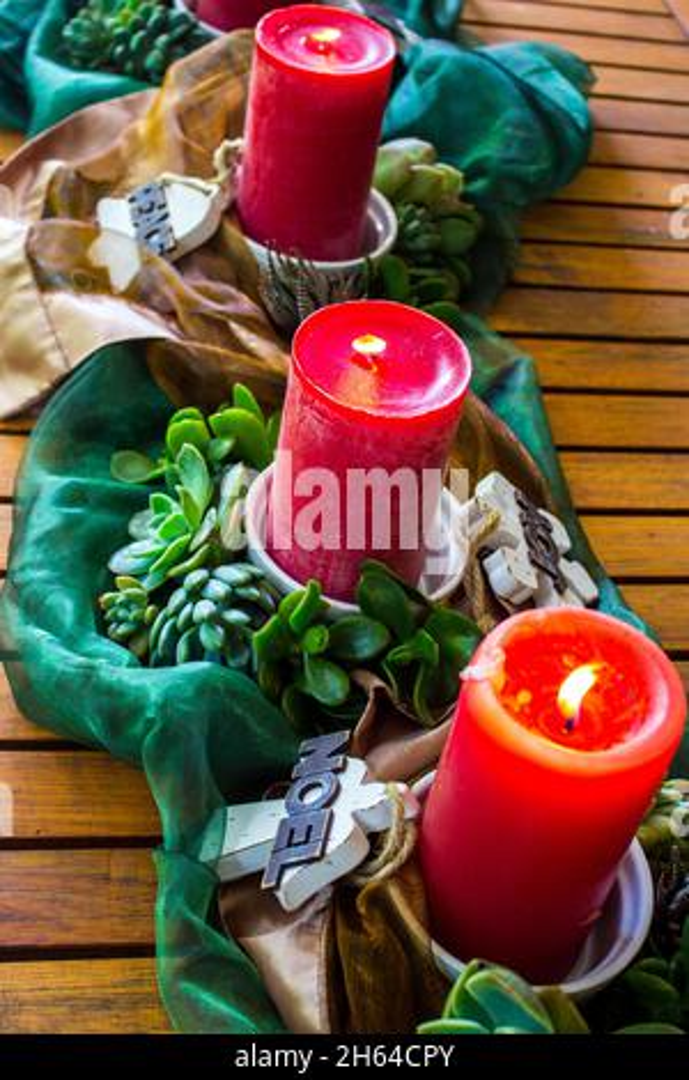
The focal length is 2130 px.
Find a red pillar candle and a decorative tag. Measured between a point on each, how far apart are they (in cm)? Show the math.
Red pillar candle: at (359, 433), depth ≈ 80.1 cm
Decorative tag: at (306, 826), depth ≈ 76.6 cm
Difference in the image plane ≈ 14.4 cm
Depth difference = 80.1 − 76.6 = 3.5 cm
Total distance = √(difference in the image plane² + depth difference²) = √(14.4² + 3.5²) = 14.8 cm
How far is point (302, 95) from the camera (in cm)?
95.4
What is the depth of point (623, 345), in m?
1.114
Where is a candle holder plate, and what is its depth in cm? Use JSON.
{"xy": [605, 931], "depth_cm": 76.4}
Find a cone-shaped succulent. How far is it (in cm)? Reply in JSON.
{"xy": [214, 616], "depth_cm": 82.1}
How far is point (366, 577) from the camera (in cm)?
81.2
